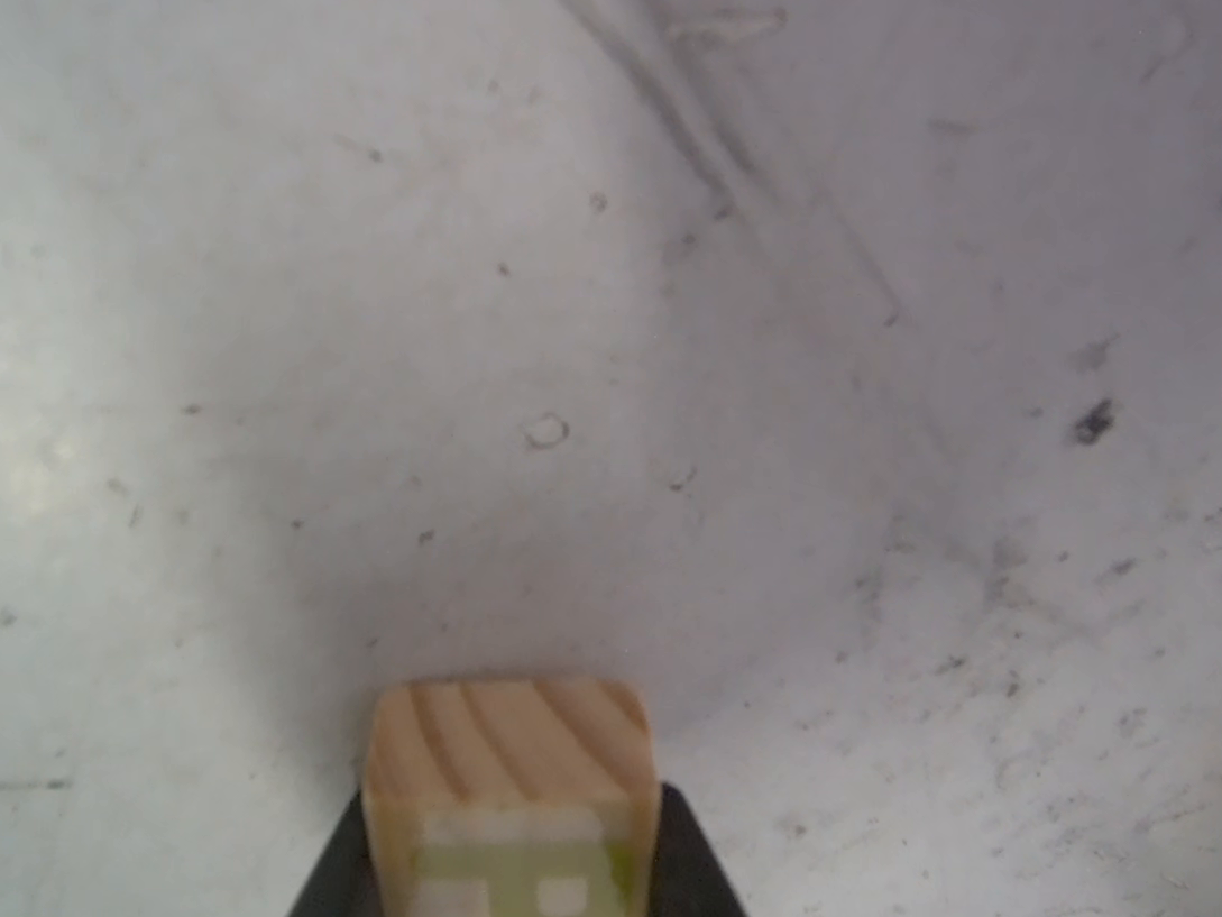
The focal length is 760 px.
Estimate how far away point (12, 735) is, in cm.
7.7
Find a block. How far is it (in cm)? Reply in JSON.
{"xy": [512, 781], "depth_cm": 7.7}
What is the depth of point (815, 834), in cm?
12.6
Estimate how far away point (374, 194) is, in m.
0.061
